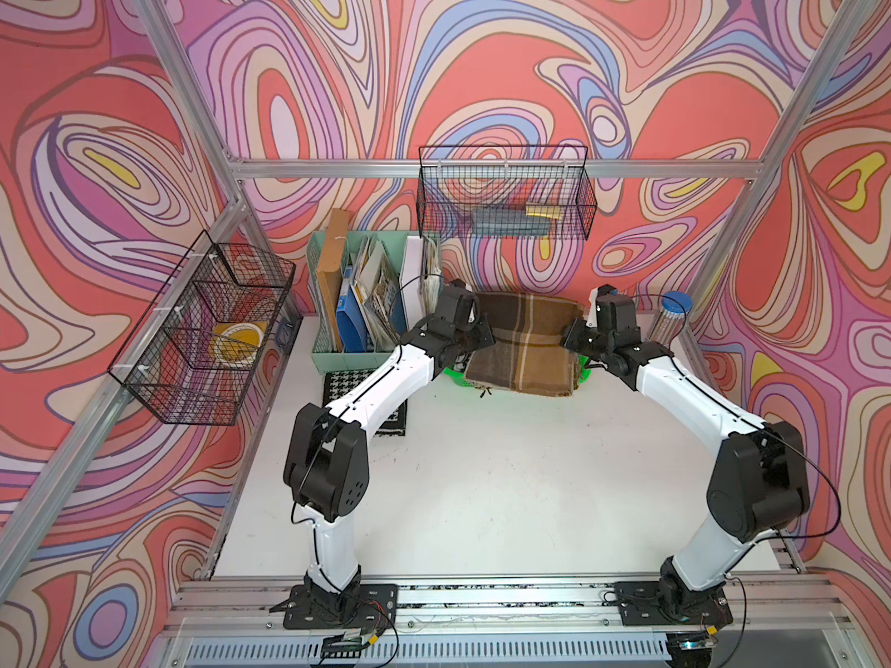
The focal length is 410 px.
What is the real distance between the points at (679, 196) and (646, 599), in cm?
88.6
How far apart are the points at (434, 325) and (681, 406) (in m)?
0.399
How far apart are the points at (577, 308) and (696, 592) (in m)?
0.554
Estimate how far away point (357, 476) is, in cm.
51.3
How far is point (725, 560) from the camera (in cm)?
56.2
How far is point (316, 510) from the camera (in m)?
0.533
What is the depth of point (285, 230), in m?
1.039
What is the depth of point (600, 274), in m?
1.151
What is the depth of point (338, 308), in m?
0.933
